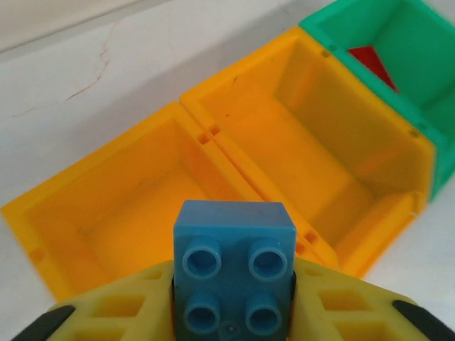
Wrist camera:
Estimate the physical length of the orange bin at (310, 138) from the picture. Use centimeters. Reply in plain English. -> In real life, the orange bin at (310, 138) is about 18.1 cm long.
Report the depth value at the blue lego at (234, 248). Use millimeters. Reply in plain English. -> The blue lego at (234, 248) lies at roughly 72 mm from the camera.
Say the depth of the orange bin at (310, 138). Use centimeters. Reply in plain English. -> Looking through the camera, the orange bin at (310, 138) is about 27.6 cm away.
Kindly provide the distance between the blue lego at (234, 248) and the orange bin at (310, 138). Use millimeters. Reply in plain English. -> The 3D distance between the blue lego at (234, 248) and the orange bin at (310, 138) comes to 225 mm.
